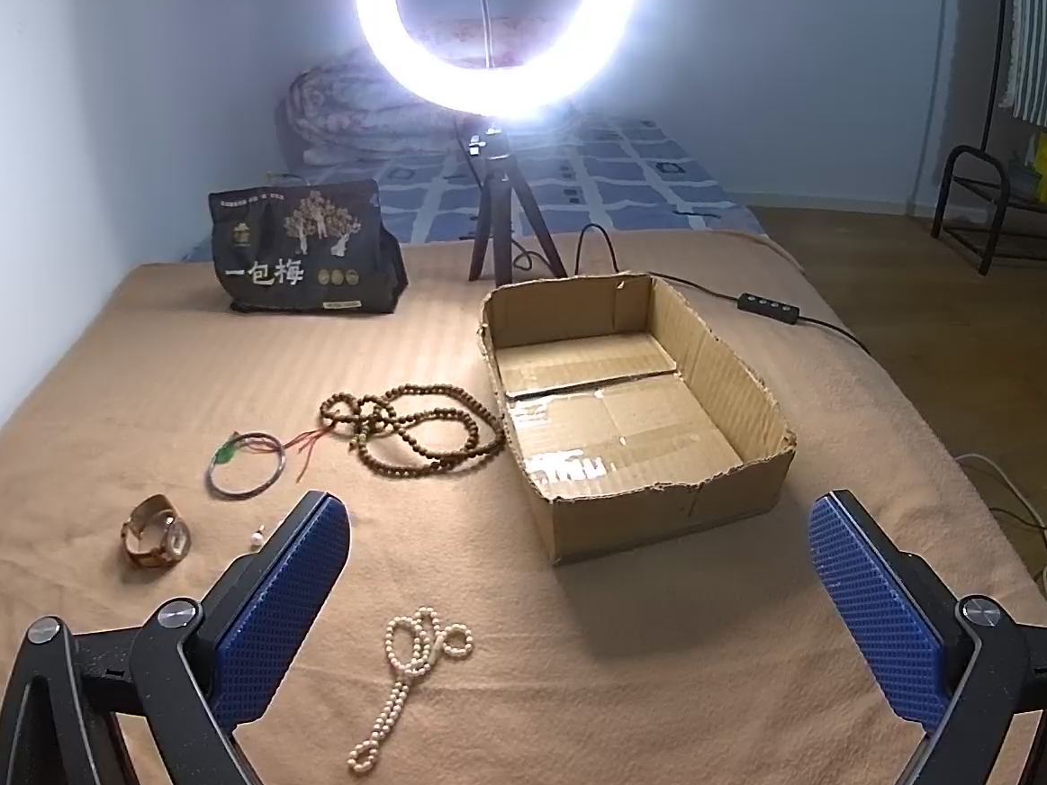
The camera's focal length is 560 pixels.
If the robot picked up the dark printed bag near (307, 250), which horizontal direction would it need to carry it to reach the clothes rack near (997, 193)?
right
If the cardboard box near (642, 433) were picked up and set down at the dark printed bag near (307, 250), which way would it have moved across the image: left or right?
left
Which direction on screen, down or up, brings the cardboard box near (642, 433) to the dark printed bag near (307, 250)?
up
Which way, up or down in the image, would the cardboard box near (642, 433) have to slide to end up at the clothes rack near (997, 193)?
up
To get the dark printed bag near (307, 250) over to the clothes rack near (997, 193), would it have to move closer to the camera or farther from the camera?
farther
